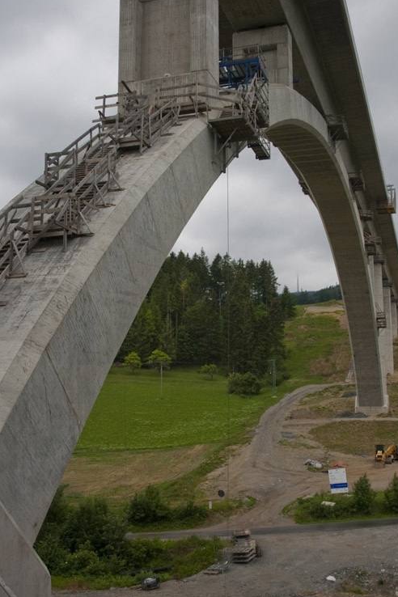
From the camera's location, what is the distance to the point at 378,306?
4368 cm

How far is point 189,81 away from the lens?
1309cm

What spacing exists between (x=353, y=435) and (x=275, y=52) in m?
25.4

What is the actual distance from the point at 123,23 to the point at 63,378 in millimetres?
9424

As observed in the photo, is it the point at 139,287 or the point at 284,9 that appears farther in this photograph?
the point at 284,9

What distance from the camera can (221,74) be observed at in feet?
59.7

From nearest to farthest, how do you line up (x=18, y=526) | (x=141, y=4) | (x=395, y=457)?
(x=18, y=526), (x=141, y=4), (x=395, y=457)

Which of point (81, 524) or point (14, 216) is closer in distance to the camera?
point (14, 216)

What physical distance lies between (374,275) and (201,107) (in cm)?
3641

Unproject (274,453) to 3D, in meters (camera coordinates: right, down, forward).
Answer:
(4.34, 8.91, 34.53)

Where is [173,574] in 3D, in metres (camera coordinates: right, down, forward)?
(-0.71, 7.72, 16.71)

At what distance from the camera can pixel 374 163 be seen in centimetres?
3552

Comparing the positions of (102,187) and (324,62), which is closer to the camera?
(102,187)

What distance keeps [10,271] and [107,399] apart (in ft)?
171

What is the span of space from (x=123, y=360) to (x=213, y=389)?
15.9 meters

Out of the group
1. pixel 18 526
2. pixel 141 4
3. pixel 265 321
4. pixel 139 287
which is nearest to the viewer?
pixel 18 526

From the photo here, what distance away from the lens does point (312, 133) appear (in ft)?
72.5

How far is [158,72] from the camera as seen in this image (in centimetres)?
1380

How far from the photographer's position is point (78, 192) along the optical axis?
981 centimetres

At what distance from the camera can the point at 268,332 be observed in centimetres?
7795

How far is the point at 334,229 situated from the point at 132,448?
67.3 feet

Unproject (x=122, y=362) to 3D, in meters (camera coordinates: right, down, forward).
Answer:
(-9.76, 8.24, 77.28)

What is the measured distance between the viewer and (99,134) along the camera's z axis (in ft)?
38.7
